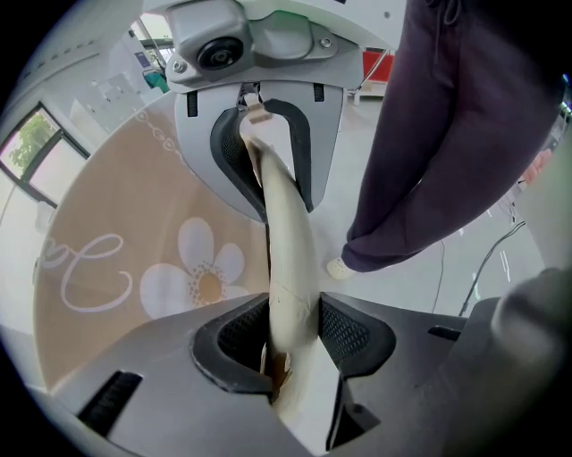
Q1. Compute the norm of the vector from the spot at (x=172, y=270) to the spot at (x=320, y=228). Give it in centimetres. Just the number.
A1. 78.0

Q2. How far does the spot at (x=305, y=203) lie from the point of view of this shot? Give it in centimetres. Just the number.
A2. 11.7

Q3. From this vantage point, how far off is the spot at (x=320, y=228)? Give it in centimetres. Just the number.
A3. 82.7

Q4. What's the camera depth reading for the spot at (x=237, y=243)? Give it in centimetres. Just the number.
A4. 25.2

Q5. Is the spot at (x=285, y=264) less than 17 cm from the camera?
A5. yes

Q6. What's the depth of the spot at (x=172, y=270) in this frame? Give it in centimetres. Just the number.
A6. 11.7

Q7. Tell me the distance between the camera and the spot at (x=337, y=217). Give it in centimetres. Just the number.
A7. 83.6

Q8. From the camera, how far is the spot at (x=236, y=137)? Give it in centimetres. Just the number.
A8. 8.8

